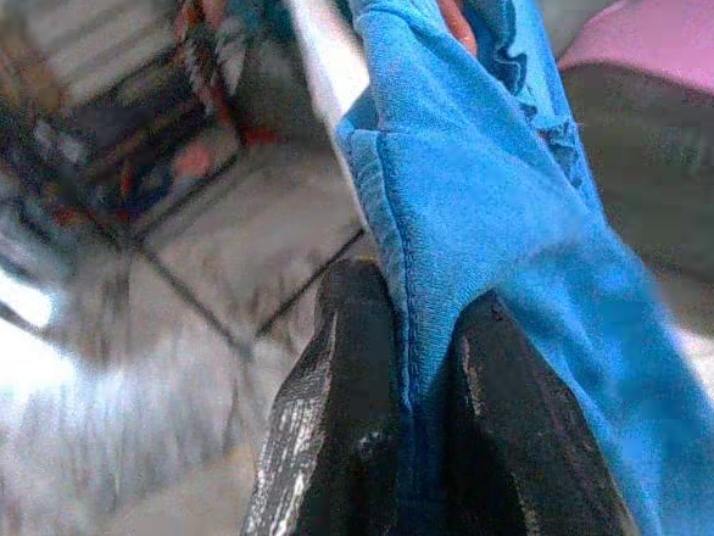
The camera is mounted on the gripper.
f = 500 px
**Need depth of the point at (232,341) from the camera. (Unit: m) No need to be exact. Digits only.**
1.14

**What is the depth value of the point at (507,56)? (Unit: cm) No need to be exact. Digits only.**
15

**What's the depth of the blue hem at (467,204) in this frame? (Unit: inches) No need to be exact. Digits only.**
3

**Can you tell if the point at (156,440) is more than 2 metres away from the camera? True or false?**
false

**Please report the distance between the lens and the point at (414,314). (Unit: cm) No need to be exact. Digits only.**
7

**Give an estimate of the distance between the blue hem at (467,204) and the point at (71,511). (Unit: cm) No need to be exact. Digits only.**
123

